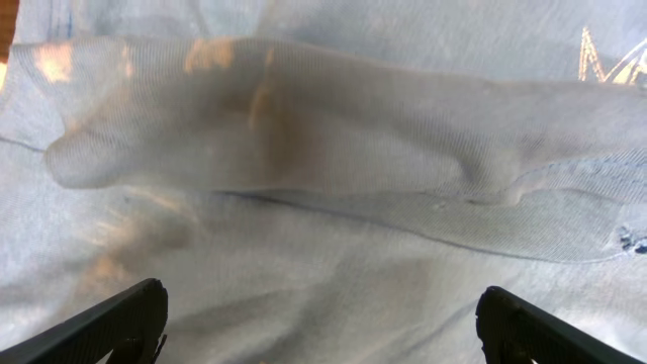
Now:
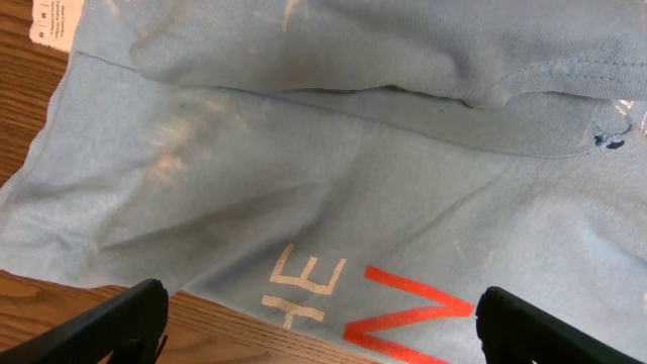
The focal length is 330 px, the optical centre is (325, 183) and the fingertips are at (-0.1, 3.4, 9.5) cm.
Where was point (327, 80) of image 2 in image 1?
[304, 183]
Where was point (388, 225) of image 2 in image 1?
[381, 339]
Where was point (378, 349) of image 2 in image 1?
out of view
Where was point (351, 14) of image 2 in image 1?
[335, 110]
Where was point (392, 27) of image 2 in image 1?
[386, 127]
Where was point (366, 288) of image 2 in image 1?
out of view
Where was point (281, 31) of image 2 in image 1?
[247, 128]
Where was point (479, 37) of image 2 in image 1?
[494, 143]
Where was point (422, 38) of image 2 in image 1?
[423, 140]
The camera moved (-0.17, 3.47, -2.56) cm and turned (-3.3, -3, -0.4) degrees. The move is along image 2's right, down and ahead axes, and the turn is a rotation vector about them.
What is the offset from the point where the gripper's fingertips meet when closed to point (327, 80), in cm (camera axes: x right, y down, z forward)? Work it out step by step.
Same point in image 1: (304, 183)
Lens distortion: small
With the camera's turn undone = (304, 183) rotated by (3.3, 3, 0.4) degrees = (321, 164)
Parallax in y = 164 − 80 = 84 px
Pixels from centre = 164 − 183 = -19 px
Depth = (focal length × move down − pixels from centre × move ahead) / parallax = (330 × 3.47 − (-19) × (-2.56)) / 84 = (1145.1 − 48.64) / 84 = 1096.46 / 84 = 13.1 cm
Right of the camera = (x − centre x) × depth / focal length = (327 − 325) × 13.1 / 330 = 0.1 cm
Down from the camera = (y − centre y) × depth / focal length = (80 − 183) × 13.1 / 330 = -4.1 cm
Offset = (right, down, depth) − fingertips = (0.1, -4.1, 13.1) − (-0.1, 3.4, 9.5) = (0.2, -7.5, 3.6) cm
Between the fingers? no
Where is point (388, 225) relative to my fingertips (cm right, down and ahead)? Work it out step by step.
Same point in image 1: (381, 339)
Lens distortion: small
With the camera's turn undone = (381, 339) rotated by (3.3, 3, 0.4) degrees = (396, 318)
Parallax in y = 318 − 225 = 93 px
Pixels from centre = 318 − 183 = 135 px
Depth = (focal length × move down − pixels from centre × move ahead) / parallax = (330 × 3.47 − 135 × (-2.56)) / 93 = (1145.1 − (-345.6)) / 93 = 1490.7 / 93 = 16.0 cm
Right of the camera = (x − centre x) × depth / focal length = (388 − 325) × 16.0 / 330 = 3.1 cm
Down from the camera = (y − centre y) × depth / focal length = (225 − 183) × 16.0 / 330 = 2.0 cm
Offset = (right, down, depth) − fingertips = (3.1, 2.0, 16.0) − (-0.1, 3.4, 9.5) = (3.2, -1.4, 6.5) cm
Between the fingers? no
